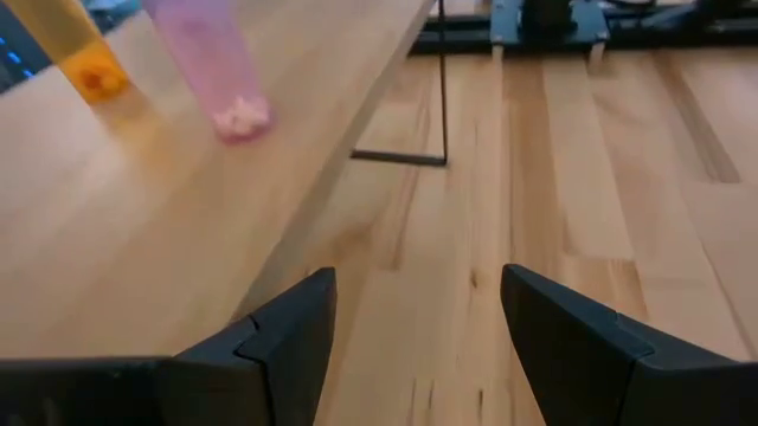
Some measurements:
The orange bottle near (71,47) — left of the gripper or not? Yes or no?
yes
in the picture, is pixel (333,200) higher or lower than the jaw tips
higher
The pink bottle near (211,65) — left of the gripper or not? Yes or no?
yes
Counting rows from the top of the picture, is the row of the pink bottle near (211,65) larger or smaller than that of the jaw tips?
smaller
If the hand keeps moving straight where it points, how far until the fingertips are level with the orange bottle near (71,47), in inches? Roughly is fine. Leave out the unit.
3
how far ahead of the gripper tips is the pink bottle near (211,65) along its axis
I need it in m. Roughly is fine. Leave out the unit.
0.04
